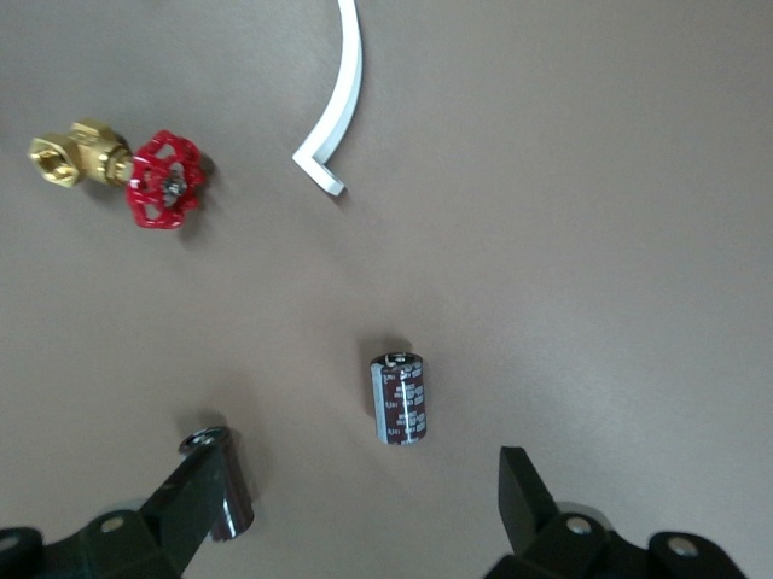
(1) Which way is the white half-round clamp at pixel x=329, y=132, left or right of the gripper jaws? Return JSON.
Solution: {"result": "left"}
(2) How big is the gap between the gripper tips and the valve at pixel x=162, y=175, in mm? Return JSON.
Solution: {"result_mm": 169}
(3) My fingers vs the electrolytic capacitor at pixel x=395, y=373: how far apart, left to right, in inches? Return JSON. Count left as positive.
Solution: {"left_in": -0.5}
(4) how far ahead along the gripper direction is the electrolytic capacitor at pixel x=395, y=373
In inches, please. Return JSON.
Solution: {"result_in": 3.7}
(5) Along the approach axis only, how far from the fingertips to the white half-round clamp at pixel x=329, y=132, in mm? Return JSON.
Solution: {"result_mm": 90}
